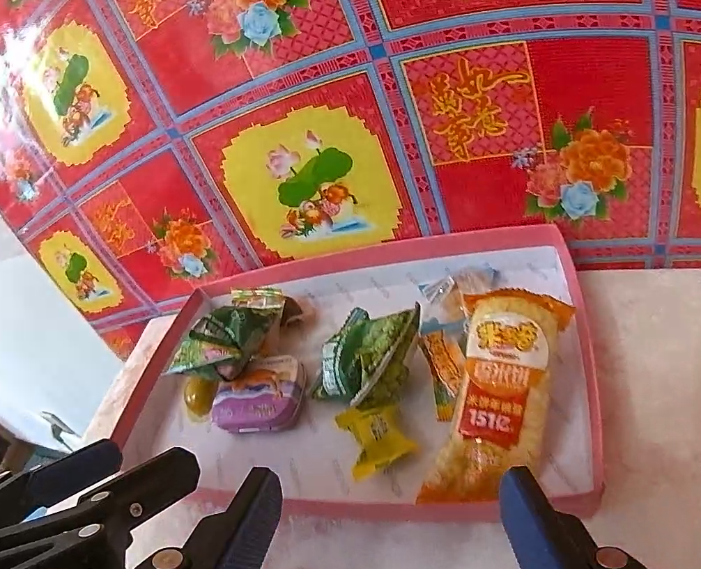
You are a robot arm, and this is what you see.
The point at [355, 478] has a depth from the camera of 19 cm.
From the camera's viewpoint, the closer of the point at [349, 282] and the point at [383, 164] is the point at [383, 164].
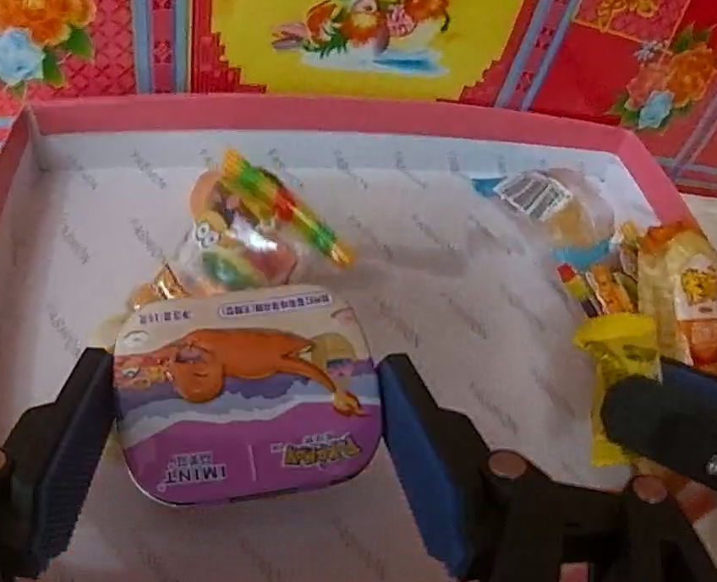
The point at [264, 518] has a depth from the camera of 12 cm.
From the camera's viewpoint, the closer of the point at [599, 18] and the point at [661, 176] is the point at [599, 18].
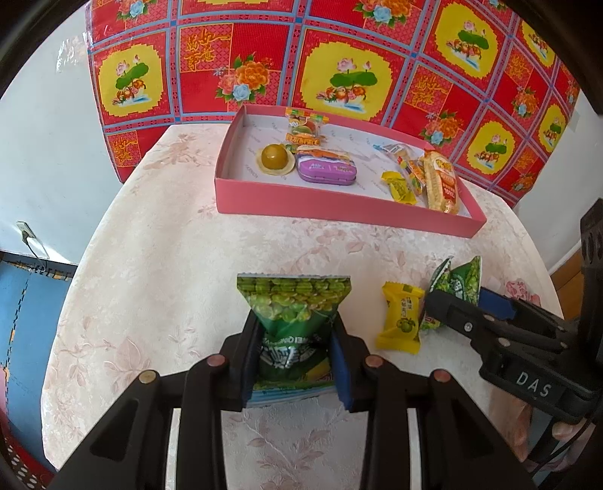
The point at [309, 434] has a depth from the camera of 10 cm.
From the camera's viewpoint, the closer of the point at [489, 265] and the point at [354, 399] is the point at [354, 399].
